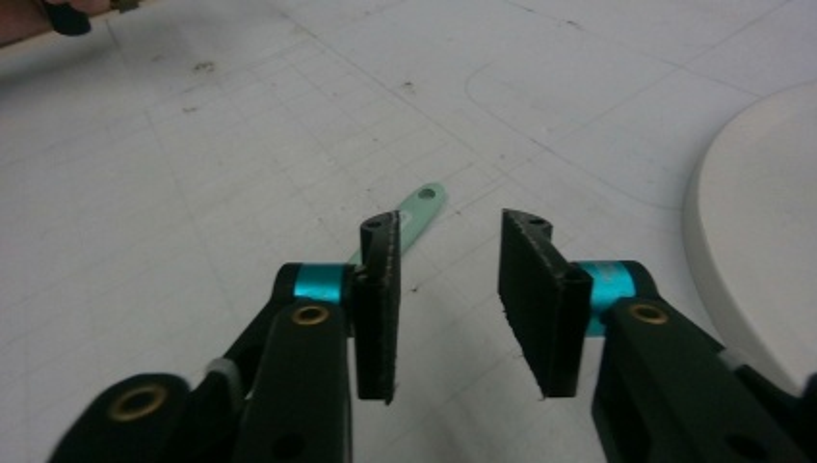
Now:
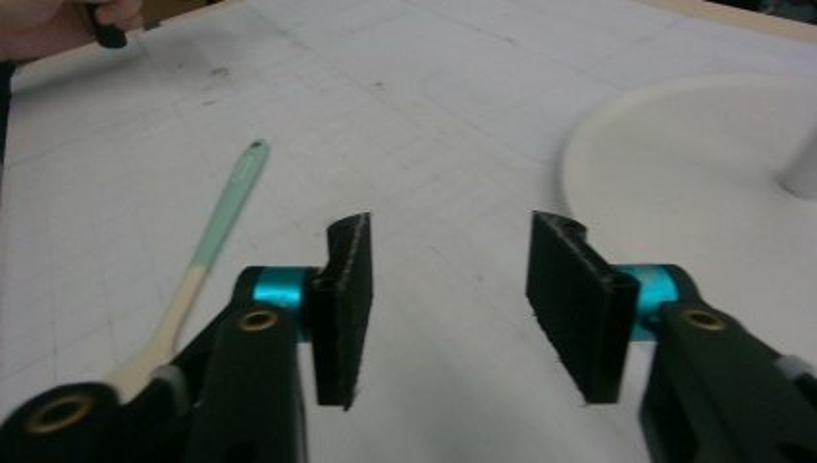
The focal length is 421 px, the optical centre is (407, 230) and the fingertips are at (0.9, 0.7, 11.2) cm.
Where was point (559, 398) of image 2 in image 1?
out of view
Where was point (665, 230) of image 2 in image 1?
out of view
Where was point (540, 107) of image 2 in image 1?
[632, 118]
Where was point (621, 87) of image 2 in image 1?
[743, 90]
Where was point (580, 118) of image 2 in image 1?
[695, 134]
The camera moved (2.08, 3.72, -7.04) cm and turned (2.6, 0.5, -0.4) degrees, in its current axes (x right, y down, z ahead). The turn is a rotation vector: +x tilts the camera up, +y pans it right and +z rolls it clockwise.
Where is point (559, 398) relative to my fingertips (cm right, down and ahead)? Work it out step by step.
Same point in image 1: out of view, so can't triangulate
Depth by eye ≈ 14.7 cm
Right of the camera = (x - centre x) · depth / focal length = (559 - 407) · 14.7 / 421 = 5.3 cm
Down from the camera = (y - centre y) · depth / focal length = (398 - 230) · 14.7 / 421 = 5.9 cm
From the fingertips = (right, down, depth) - fingertips = (5.3, 5.9, 14.7) - (0.9, 0.7, 11.2) = (4.4, 5.2, 3.5) cm
Between the fingers? no
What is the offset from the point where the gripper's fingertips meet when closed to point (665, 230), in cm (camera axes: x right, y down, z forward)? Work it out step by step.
Same point in image 1: out of view, so can't triangulate
Depth by eye ≈ 17.7 cm
Right of the camera ≈ 11.0 cm
Down from the camera ≈ 0.0 cm
From the fingertips = (right, down, depth) - fingertips = (11.0, 0.0, 17.7) - (0.9, 0.7, 11.2) = (10.1, -0.7, 6.5) cm
Between the fingers? no
